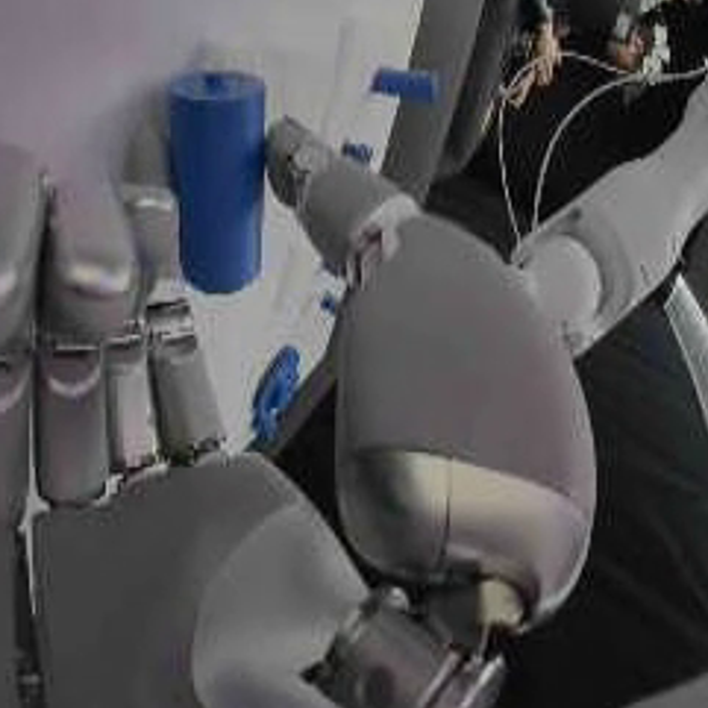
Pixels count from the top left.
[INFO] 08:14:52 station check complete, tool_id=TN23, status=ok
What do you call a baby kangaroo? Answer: A joey.
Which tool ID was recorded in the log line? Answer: The recorded tool ID was TN23.
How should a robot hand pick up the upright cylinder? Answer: Grip it gently around its sides.
Is the surface at 142,71 nearer than 6.5cm to the camera or not? Answer: No
Straight-line distance, the blue cylinder at 218,180 to the surface at 227,342? Answer: 14.0cm
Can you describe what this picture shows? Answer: Grey robotic hands are next to a blue cylinder on a pale surface, with a few smaller blue pieces nearby and some wires in the dark background.
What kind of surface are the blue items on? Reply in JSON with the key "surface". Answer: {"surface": "pale, whitish surface"}
hey which is further back, the blue cylinder at 218,180 or the surface at 227,342 Answer: The surface at 227,342
Work out how far the surface at 456,13 is from the camera's viewpoint. Answer: 43.0cm
